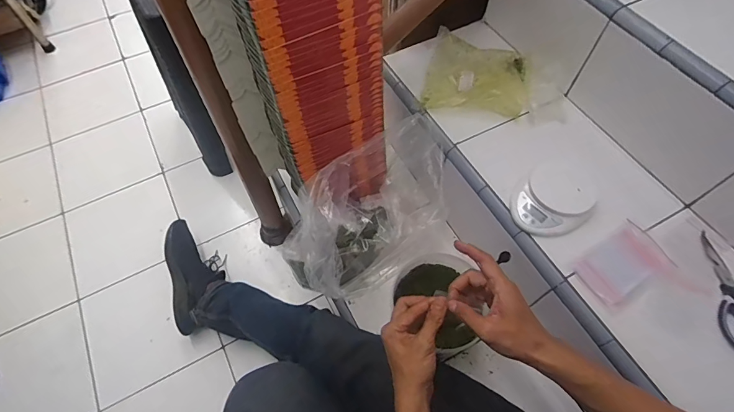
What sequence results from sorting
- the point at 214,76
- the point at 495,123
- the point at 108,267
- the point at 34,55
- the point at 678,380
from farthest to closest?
1. the point at 34,55
2. the point at 108,267
3. the point at 495,123
4. the point at 214,76
5. the point at 678,380

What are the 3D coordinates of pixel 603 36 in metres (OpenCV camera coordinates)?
(0.400, -0.286, 0.663)

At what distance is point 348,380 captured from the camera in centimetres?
63.0

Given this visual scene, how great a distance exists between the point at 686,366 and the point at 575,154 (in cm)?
34.4

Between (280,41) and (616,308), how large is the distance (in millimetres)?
589

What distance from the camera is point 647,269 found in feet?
1.932

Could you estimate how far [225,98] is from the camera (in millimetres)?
663

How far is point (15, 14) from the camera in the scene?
4.810ft

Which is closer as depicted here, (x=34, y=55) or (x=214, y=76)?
(x=214, y=76)

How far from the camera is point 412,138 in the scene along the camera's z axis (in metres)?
0.762

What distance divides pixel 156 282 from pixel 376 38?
2.874 feet

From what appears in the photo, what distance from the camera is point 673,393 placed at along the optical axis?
0.513 metres

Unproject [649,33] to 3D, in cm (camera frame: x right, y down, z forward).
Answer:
(43.4, -26.4, 60.2)

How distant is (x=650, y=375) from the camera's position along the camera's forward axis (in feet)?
1.726

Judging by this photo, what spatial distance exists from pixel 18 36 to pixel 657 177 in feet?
7.071

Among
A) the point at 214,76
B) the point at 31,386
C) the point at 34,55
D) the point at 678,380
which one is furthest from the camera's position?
the point at 34,55

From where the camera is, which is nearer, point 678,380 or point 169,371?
point 678,380

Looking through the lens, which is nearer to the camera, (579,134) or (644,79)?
(644,79)

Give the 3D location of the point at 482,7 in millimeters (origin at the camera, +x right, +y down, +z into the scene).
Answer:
(259, -445, 877)

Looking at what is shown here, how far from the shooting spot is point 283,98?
56.1cm

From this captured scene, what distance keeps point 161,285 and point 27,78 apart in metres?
1.121

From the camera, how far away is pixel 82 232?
1.138m

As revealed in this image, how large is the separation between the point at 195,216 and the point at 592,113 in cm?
104.4
